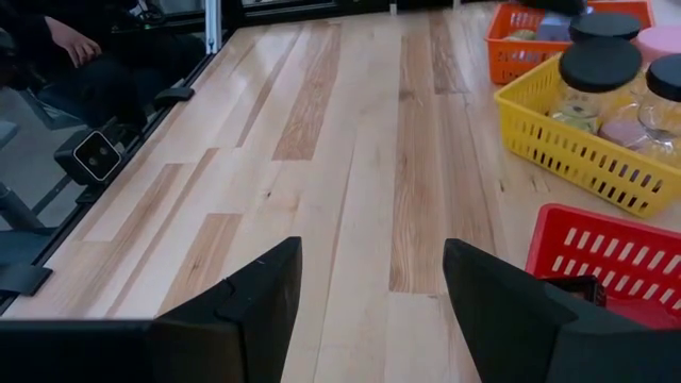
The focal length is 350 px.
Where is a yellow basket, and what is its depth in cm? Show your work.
Position in the image: (623, 176)
Edges: (512, 82), (653, 215)
Apparent size = sqrt((653 - 512)^2 + (215 - 82)^2) = 194 px
Actual size: about 15.0 cm
Distance from the camera = focal length * actual size / apparent size = 350 * 15.0 / 194 = 27.1 cm
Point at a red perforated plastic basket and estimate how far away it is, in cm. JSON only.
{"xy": [587, 244], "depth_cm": 21.1}
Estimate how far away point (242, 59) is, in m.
0.574
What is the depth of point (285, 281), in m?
0.084
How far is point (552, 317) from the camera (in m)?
0.060
